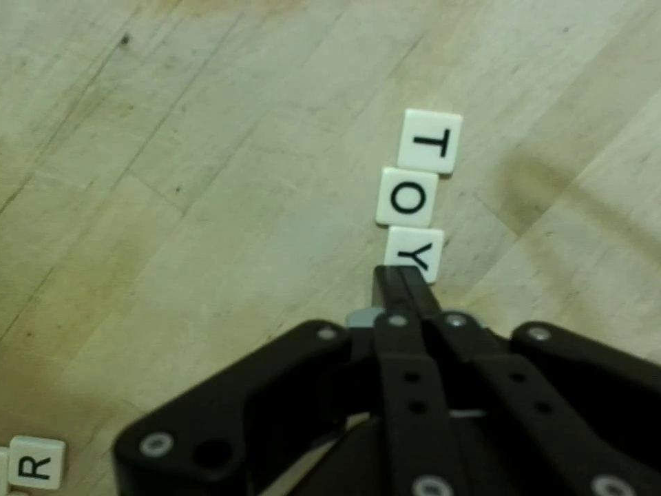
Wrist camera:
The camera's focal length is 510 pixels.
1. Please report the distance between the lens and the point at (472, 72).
16.2 centimetres, roughly.
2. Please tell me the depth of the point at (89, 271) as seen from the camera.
Roughly 16.6 centimetres.
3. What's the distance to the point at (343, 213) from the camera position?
Depth: 17.0 centimetres.
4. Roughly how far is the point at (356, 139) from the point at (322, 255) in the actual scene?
I'd say 4.0 centimetres.
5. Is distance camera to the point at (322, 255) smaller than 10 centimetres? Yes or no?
no
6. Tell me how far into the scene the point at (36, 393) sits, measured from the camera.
Looks like 17.5 centimetres.
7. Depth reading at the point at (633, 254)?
It's 18.3 centimetres away.
